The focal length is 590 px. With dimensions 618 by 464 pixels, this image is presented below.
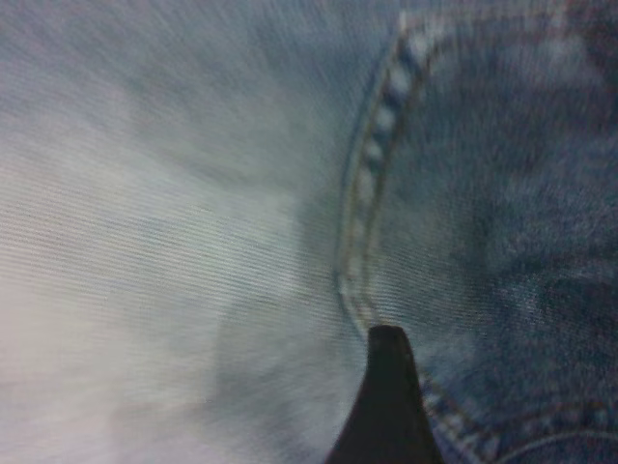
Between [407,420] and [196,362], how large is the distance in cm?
8.6

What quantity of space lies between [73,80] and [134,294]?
57mm

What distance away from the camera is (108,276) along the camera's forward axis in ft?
0.517

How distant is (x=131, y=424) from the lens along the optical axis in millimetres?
162

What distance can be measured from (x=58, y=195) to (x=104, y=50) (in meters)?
0.039

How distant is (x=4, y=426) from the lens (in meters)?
0.157

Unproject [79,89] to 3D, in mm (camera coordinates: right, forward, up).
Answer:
(-60, 153, 38)

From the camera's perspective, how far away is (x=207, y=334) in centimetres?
16.2

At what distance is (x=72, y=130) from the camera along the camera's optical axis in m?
0.153

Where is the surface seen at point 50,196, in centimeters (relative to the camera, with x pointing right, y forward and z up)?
(-6.8, 15.4, 1.1)

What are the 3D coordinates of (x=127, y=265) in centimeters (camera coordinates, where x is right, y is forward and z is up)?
(-5.0, 15.8, -0.7)

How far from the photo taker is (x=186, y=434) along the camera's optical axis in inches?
6.45

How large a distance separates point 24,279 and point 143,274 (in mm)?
30

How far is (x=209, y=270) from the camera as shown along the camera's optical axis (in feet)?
0.527

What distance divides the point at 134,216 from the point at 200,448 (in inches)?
2.61

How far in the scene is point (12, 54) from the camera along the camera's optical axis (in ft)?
0.492

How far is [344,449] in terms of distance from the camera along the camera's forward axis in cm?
8.2

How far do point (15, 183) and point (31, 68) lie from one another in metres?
0.029
